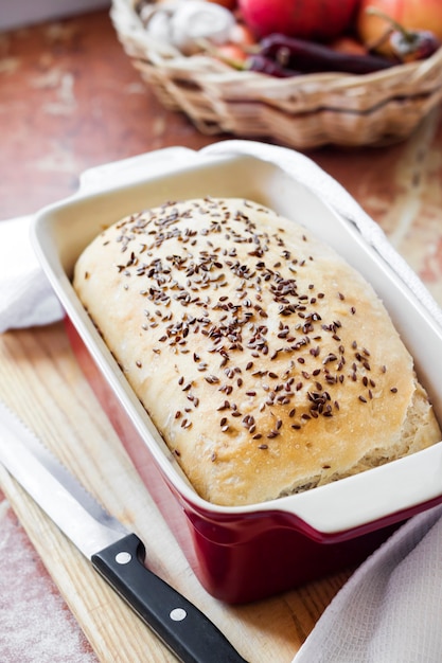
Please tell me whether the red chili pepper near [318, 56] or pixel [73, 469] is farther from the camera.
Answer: red chili pepper near [318, 56]
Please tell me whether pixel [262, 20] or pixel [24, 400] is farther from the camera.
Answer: pixel [262, 20]
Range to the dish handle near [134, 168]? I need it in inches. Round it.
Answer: 36
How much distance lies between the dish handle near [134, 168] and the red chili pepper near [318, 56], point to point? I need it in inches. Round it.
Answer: 7
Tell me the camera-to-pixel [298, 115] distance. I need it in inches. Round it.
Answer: 38
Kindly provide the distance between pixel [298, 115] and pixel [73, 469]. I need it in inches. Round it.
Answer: 13
